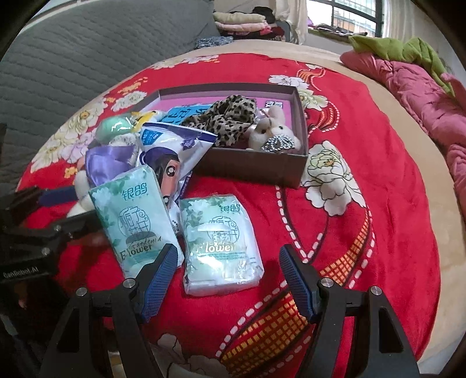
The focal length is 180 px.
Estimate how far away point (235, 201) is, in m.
0.151
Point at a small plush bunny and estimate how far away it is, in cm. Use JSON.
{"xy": [275, 131], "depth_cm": 15.6}
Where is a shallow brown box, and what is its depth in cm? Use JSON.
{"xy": [250, 167], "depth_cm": 16.5}
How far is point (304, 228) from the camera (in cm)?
14.6
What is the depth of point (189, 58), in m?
0.571
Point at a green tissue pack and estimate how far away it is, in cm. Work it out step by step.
Pixel: (221, 244)
Endpoints: (185, 248), (256, 240)
Span in the image = sqrt((256 - 185)^2 + (248 - 240)^2) = 71 px
Actual span: about 5.3 cm
Depth = focal length * actual span / span in the image = 180 * 5.3 / 71 = 13.4 cm
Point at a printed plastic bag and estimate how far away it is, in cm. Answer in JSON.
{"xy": [172, 151], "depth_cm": 13.8}
